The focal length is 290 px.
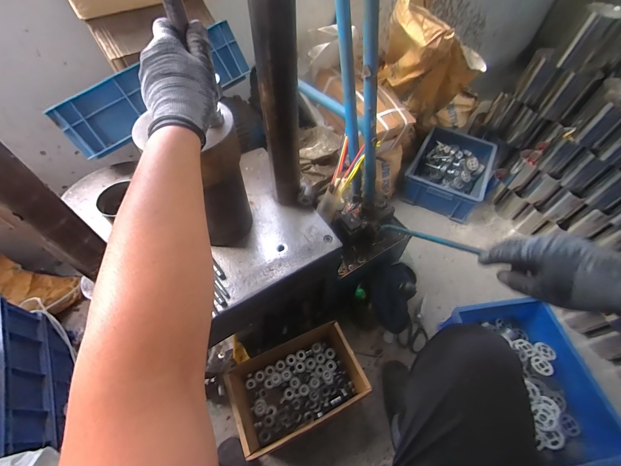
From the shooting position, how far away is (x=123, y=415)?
0.566 ft

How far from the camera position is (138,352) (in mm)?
189

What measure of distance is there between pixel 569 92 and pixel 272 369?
1.344 meters

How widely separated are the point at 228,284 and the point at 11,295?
0.776m

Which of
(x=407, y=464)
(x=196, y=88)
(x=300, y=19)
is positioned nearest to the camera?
(x=196, y=88)

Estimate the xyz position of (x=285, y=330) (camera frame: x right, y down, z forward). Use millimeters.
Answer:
(-79, 304, 894)

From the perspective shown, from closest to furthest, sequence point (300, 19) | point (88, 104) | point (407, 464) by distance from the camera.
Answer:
point (407, 464) < point (88, 104) < point (300, 19)

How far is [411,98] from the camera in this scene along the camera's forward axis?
3.737 feet

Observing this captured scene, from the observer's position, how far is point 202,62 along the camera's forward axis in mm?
328

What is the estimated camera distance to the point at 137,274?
0.211 m

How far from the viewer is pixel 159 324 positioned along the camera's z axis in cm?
20.1

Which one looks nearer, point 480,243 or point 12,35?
point 12,35

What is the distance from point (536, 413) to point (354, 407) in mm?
432

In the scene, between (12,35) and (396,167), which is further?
(396,167)

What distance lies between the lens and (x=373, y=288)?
794 millimetres

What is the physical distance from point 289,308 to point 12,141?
882 millimetres

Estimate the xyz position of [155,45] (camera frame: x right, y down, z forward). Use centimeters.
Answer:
(-17.3, -20.9, 31.9)

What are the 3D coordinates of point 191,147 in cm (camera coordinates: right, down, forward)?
(-13.0, -9.3, 31.3)

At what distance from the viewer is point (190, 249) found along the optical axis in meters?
0.248

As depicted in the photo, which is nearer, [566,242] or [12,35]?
[566,242]

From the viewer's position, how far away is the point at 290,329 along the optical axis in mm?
895

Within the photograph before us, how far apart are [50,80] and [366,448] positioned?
126.6cm

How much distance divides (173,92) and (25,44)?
0.692 metres
